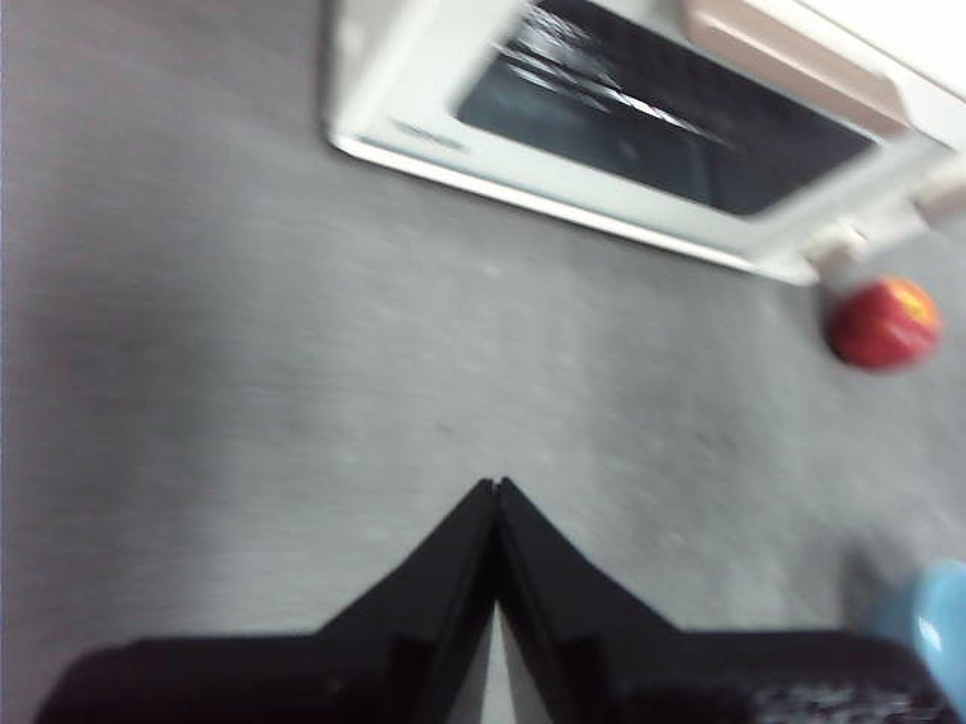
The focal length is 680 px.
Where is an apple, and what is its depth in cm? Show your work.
Location: (883, 325)
Endpoints: (862, 285), (903, 367)
Span in pixels = sqrt((903 - 862)^2 + (367 - 285)^2) = 92 px
True span ≈ 7.3 cm
Distance from the camera = focal length * true span / span in pixels = 680 * 7.3 / 92 = 54.0 cm
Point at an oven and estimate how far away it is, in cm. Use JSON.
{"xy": [439, 106], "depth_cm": 33.0}
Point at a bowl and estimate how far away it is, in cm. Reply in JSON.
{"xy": [933, 626], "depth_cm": 47.1}
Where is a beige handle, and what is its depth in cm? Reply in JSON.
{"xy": [794, 59], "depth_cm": 27.4}
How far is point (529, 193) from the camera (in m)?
0.400
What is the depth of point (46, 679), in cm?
24.2
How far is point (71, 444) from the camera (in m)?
0.271
